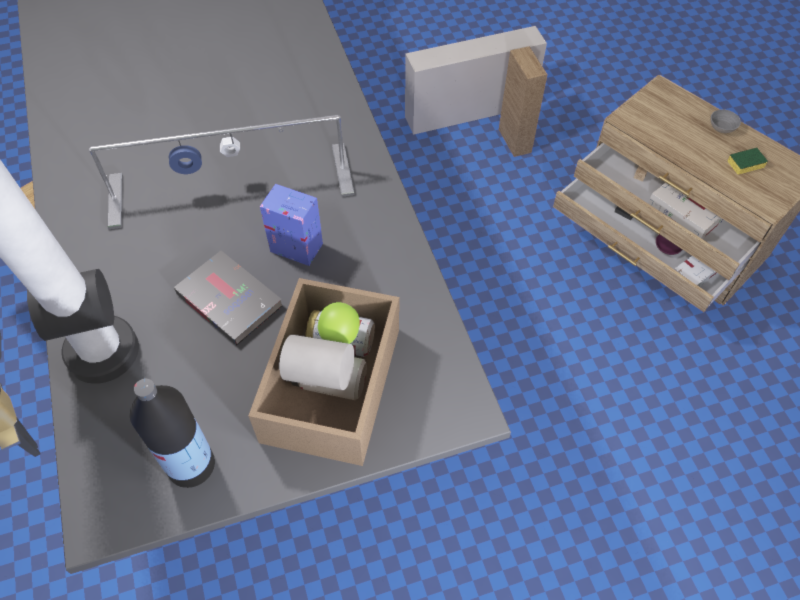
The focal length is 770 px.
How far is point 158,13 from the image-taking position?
213.6 centimetres

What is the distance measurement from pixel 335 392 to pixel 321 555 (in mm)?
953

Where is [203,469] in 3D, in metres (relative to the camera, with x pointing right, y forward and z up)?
(-0.348, 1.364, -0.300)

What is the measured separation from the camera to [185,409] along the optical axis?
122.0 centimetres

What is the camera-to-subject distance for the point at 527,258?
278.7 centimetres

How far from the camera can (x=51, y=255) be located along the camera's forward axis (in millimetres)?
1209

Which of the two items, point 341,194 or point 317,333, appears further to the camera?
point 341,194

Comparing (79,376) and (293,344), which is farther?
(79,376)

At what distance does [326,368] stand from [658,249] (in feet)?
5.289

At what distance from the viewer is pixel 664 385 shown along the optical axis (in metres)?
2.505

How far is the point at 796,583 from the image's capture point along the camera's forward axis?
216.4cm

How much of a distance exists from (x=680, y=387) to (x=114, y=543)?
1.833 metres

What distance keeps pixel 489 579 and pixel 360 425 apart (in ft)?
3.497

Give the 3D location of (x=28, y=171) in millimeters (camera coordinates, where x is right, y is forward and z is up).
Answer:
(-1455, 3016, 503)

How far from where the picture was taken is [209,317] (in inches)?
61.41

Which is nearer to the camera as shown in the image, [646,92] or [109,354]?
[109,354]

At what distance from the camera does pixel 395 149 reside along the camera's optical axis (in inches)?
121.42
